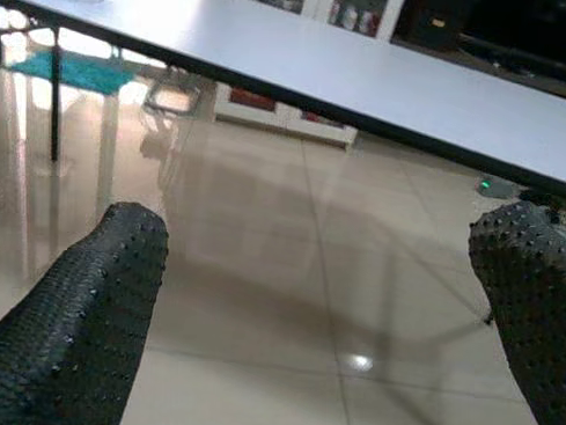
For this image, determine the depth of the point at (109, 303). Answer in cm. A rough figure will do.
7 centimeters.
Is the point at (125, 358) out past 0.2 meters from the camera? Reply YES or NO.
NO.
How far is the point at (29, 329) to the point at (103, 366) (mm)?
13 millimeters.
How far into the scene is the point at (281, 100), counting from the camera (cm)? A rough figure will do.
64 centimeters.
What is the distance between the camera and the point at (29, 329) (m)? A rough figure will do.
0.06 meters.
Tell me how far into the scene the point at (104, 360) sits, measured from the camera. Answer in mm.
71 millimeters.
